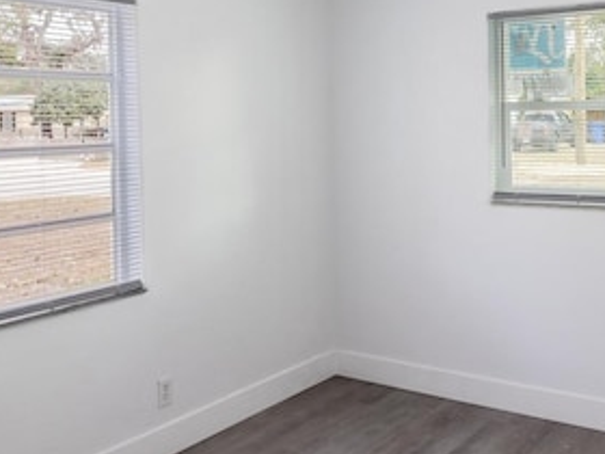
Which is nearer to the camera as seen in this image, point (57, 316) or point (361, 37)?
point (57, 316)

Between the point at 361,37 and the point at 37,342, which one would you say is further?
the point at 361,37

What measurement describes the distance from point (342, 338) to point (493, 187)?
4.65 feet

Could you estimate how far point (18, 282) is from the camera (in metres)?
3.26

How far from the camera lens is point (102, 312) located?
3534 millimetres

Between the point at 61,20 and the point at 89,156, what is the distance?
0.60 meters

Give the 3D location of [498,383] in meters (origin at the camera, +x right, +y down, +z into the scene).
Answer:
(1.07, 0.84, 4.28)

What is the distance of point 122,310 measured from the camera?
3.62 m

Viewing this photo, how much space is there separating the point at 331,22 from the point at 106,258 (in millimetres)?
2067

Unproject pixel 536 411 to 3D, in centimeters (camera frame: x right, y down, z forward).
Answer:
(124, 96, 415)

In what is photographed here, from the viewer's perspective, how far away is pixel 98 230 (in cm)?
355

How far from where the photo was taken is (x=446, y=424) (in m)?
4.12

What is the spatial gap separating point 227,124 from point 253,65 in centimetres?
38

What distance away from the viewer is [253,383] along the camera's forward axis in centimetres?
437

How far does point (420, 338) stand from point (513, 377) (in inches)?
23.2

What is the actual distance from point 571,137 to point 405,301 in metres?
1.38

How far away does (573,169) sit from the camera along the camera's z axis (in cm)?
396

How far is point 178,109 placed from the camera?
3804 millimetres

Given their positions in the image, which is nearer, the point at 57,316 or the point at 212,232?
the point at 57,316

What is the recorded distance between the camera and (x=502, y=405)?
4272 mm

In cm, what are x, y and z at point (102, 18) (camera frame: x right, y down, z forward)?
(-89, -94, 346)
